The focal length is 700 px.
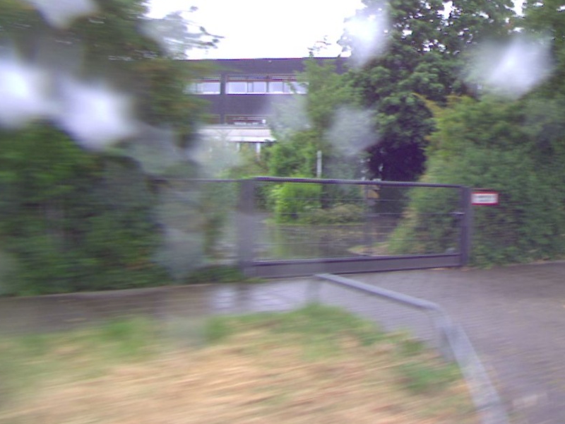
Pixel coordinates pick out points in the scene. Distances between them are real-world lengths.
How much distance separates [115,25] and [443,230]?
22.2 ft

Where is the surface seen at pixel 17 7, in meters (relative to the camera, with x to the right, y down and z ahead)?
(-2.80, -2.13, 8.19)

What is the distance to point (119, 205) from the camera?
868cm

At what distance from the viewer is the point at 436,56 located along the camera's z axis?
2698 centimetres

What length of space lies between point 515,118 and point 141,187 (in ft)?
25.3

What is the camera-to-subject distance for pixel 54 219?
8.35 metres

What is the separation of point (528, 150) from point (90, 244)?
8.24 metres

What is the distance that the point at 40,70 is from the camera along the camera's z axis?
8.61 meters

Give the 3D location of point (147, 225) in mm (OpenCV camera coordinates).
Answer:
(-1573, 144, 8857)

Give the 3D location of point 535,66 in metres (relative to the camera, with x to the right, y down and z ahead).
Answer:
(5.17, -2.87, 13.69)

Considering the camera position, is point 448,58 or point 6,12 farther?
point 448,58

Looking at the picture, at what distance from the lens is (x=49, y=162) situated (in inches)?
327

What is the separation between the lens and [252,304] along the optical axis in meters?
7.73

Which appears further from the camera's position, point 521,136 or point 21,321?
point 521,136

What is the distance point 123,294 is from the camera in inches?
324

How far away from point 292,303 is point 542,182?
7274 mm

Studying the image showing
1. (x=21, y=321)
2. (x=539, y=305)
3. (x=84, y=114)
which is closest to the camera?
(x=21, y=321)

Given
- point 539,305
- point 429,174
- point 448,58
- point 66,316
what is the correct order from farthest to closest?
point 448,58 → point 429,174 → point 539,305 → point 66,316

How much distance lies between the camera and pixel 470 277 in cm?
1009

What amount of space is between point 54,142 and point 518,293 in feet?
18.9

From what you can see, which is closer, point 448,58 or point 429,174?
point 429,174

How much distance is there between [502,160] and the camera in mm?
12113

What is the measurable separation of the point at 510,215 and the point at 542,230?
802 millimetres
